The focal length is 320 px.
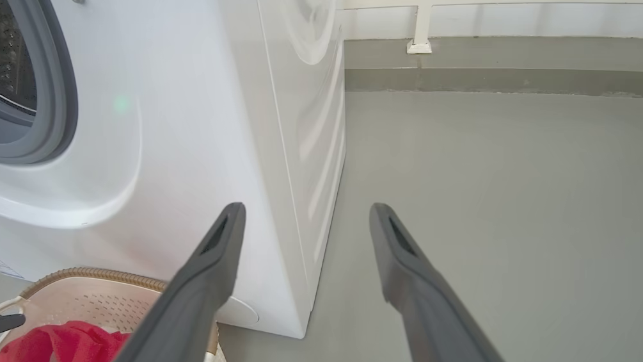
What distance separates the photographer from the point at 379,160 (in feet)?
2.250

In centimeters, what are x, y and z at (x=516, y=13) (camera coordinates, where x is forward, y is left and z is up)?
(88.6, -55.4, 47.7)

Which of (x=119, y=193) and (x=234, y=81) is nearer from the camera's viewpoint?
(x=234, y=81)

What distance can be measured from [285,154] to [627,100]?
3.242ft

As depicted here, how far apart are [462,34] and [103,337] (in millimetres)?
1086

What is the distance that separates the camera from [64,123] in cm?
23.0

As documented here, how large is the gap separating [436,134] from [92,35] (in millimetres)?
702

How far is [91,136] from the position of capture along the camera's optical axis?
9.29 inches

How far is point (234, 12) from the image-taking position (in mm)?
145

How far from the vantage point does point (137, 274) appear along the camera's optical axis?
0.357 metres

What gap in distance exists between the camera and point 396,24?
2.878 ft

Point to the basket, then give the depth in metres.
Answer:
[99,279], 0.365 metres

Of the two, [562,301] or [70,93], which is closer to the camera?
[70,93]

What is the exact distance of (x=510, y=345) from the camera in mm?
409

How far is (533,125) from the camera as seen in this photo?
745 mm

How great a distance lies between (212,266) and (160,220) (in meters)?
0.226

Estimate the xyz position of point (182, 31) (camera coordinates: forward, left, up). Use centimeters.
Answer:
(14.4, 6.9, 7.4)

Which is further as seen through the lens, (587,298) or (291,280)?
(587,298)
